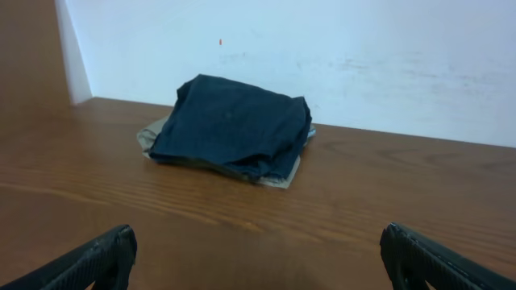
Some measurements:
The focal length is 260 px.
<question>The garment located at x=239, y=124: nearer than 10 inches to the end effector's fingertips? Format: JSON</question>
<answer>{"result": false}</answer>
